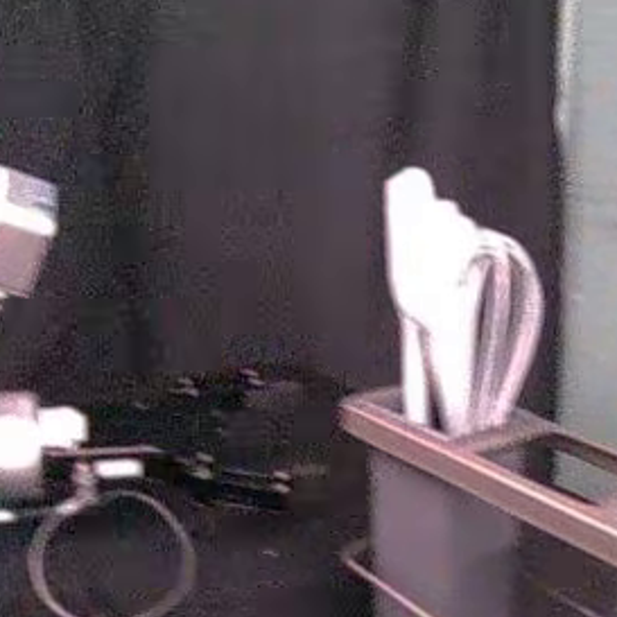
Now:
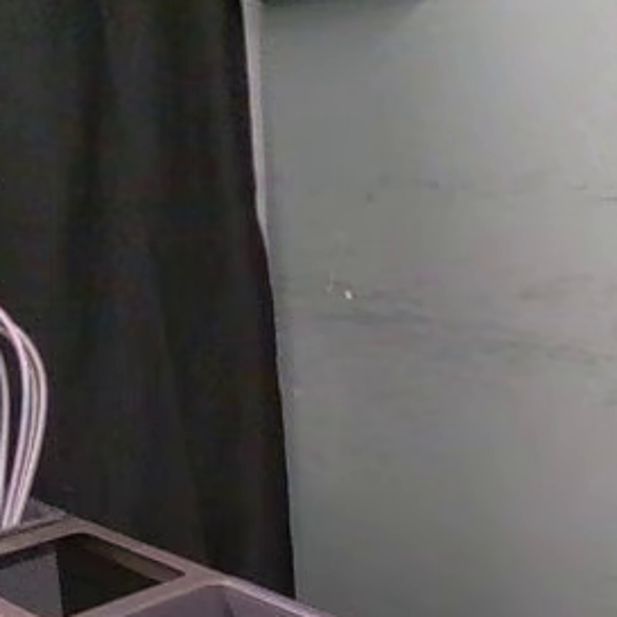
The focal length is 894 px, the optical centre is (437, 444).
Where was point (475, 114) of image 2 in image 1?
out of view
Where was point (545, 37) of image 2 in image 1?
out of view
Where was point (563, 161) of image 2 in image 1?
out of view
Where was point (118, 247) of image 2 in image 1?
[430, 151]
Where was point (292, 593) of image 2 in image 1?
[552, 484]
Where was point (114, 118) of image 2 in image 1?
[436, 26]
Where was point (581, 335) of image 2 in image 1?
out of view
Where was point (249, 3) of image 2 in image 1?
out of view
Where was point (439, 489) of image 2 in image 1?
out of view
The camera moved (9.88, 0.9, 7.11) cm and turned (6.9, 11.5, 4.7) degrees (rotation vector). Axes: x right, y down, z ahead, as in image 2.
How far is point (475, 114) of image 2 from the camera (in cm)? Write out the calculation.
In image 1: out of view, so can't triangulate
Depth ≈ 77.4 cm
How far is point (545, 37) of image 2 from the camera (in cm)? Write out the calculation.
In image 1: out of view, so can't triangulate
Depth ≈ 71.7 cm
